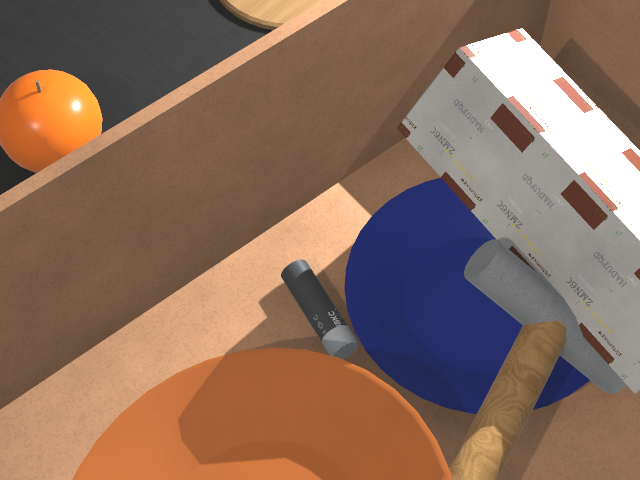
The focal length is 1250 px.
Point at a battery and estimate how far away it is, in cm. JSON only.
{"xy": [319, 309], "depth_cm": 73.9}
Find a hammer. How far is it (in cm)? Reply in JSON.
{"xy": [524, 360], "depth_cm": 66.5}
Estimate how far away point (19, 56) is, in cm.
87.2
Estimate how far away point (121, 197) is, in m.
0.657
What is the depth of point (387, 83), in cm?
76.4
